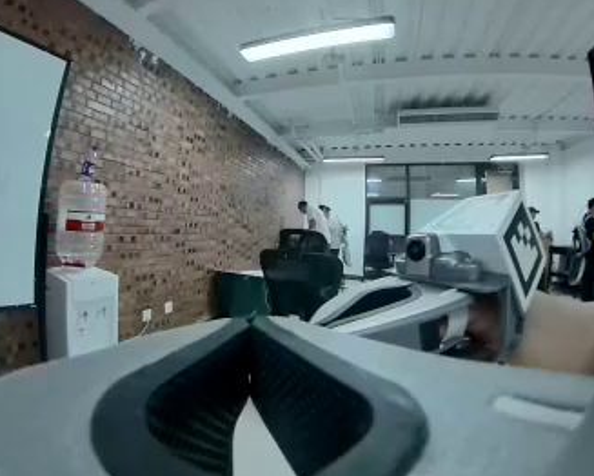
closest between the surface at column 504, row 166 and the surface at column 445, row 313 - the surface at column 445, row 313
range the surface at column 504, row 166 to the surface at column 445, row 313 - 7.1 m
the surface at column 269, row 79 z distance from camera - 3.0 m
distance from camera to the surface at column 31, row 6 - 0.7 m
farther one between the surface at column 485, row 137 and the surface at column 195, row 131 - the surface at column 485, row 137
